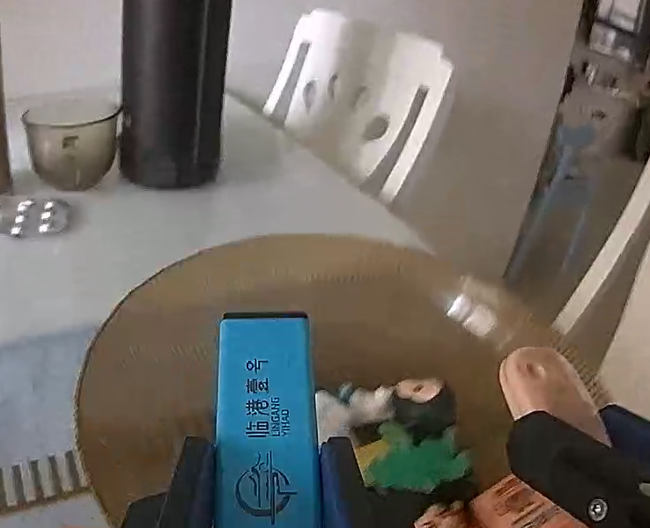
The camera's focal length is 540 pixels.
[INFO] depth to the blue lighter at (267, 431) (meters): 0.115
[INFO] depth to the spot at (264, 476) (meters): 0.108
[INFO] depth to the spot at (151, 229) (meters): 0.472
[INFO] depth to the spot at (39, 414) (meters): 0.272
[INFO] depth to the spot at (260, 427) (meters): 0.116
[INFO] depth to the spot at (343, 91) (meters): 0.803
